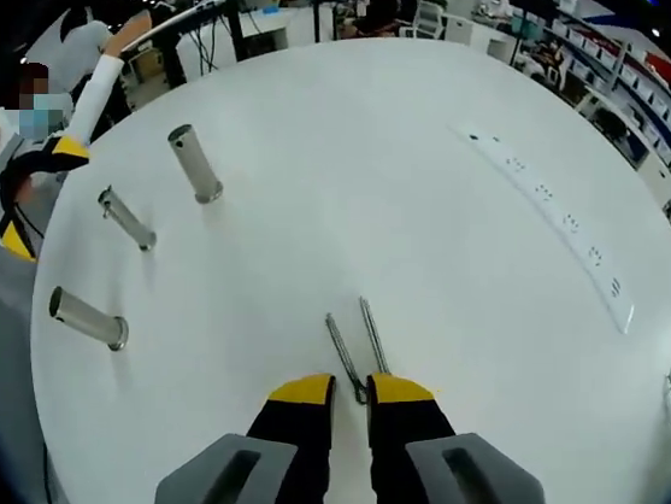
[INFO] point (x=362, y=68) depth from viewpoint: 345 mm
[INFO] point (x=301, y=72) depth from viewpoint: 337 mm
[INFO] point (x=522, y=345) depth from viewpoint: 124 mm
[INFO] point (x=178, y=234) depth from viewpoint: 174 mm
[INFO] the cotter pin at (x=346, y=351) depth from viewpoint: 130 mm
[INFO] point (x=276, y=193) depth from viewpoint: 190 mm
